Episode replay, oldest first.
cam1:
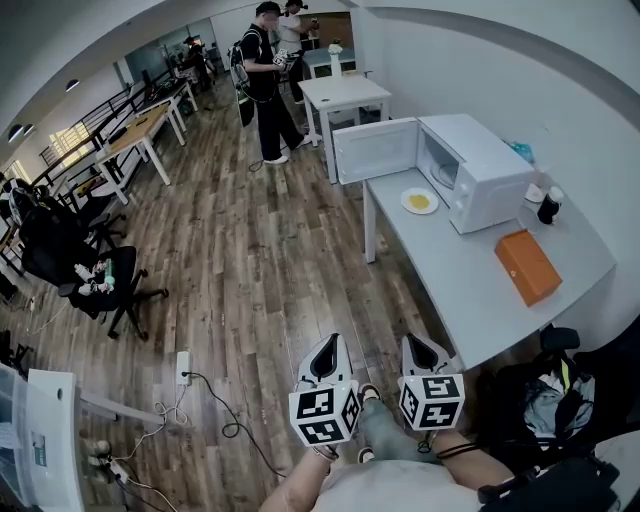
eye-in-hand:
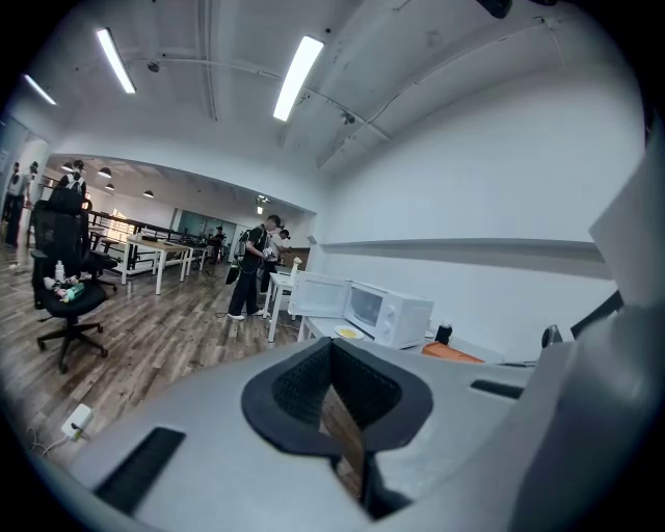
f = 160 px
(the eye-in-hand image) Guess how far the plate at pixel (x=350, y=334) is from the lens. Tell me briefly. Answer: The camera sees the plate at pixel (x=350, y=334) at a depth of 0.75 meters.
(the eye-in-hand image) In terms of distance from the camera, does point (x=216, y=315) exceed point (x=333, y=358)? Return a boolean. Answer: True
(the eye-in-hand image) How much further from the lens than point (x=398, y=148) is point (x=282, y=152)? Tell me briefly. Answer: The distance from the camera to point (x=282, y=152) exceeds that to point (x=398, y=148) by 1.00 meters.
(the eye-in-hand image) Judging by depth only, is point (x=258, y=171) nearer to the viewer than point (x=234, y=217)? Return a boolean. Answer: True
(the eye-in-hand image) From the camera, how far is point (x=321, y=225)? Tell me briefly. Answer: The distance between the lens and point (x=321, y=225) is 3.29 meters.
